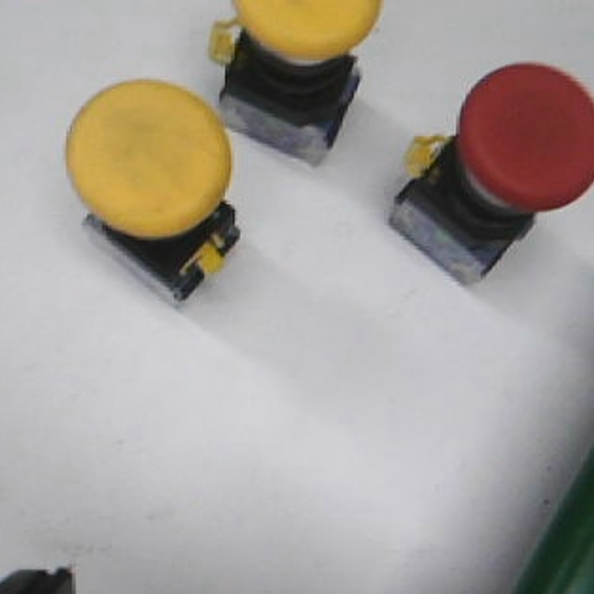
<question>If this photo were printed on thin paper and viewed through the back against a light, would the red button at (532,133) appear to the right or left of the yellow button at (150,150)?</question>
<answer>left</answer>
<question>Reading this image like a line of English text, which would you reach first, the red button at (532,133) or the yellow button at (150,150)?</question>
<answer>the yellow button</answer>
